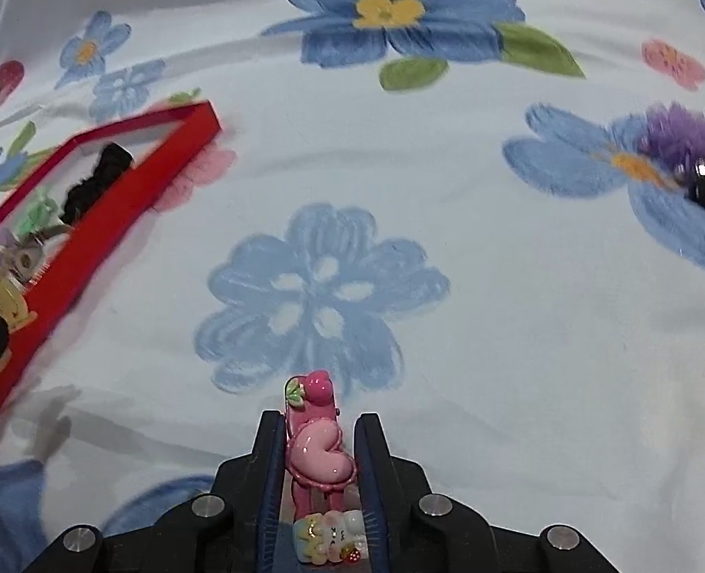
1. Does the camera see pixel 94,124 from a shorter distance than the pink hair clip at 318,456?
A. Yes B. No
B
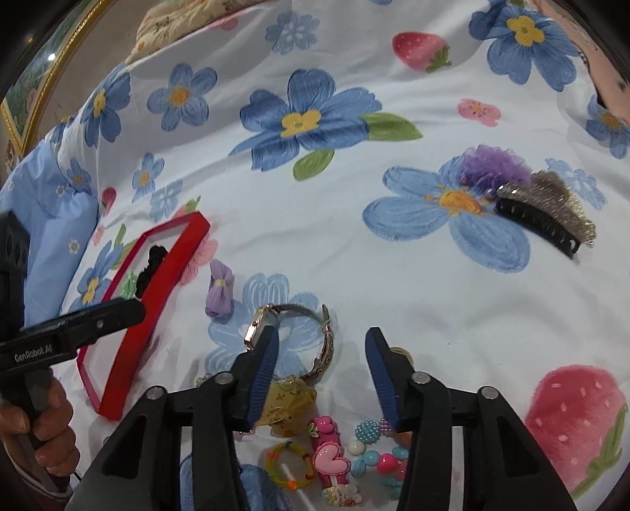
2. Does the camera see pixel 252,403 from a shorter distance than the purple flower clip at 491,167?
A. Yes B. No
A
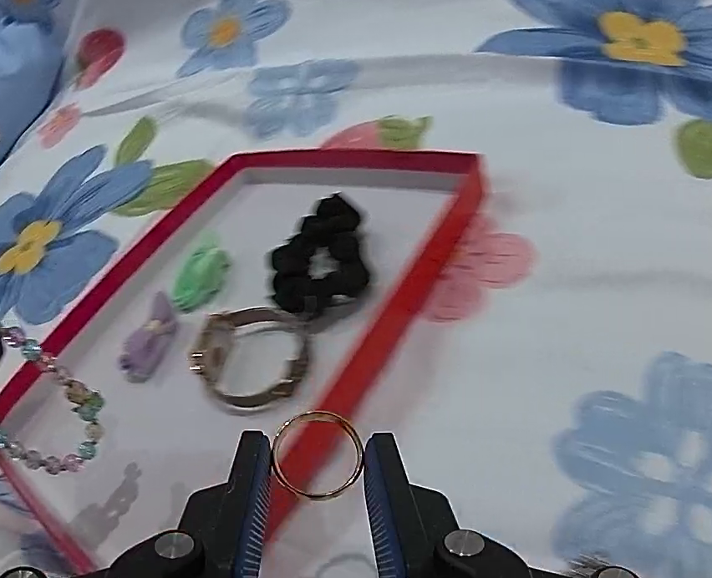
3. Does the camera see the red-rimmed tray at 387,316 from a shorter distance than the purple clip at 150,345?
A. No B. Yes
B
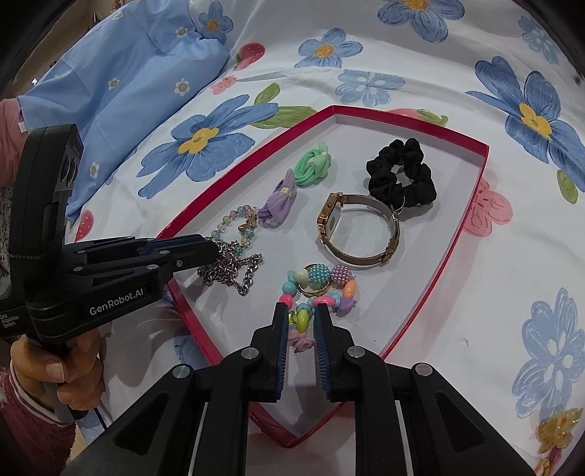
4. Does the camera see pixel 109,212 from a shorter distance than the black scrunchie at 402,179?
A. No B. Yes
A
